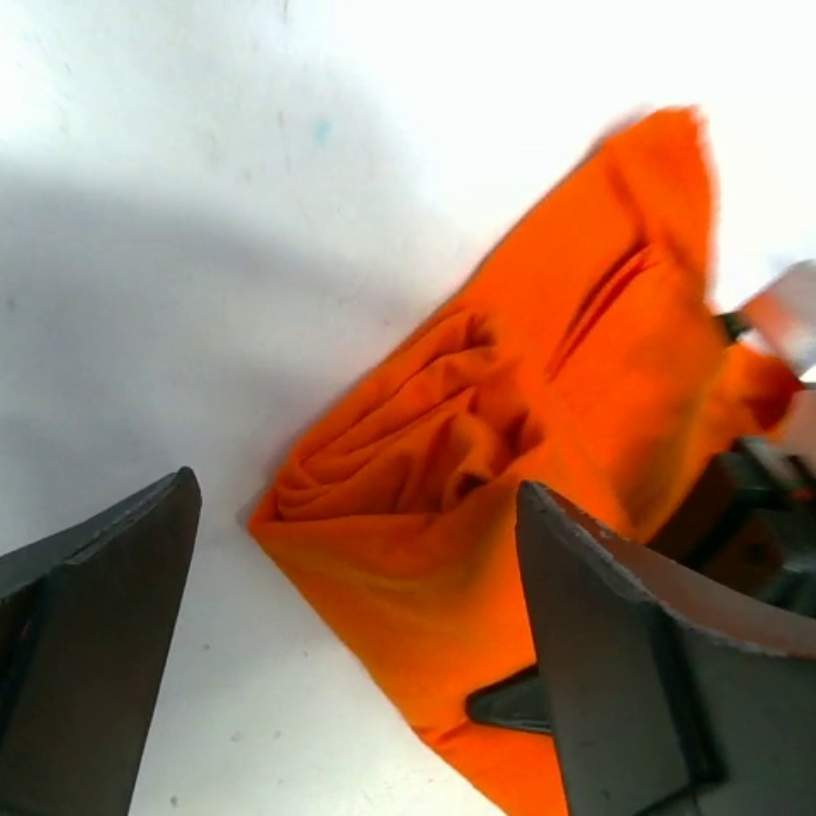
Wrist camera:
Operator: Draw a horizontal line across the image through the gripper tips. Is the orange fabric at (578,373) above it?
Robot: yes
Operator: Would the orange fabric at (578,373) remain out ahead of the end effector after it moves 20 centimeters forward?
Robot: no
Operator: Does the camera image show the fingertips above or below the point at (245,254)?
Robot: below
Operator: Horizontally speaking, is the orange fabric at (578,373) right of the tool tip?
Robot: yes
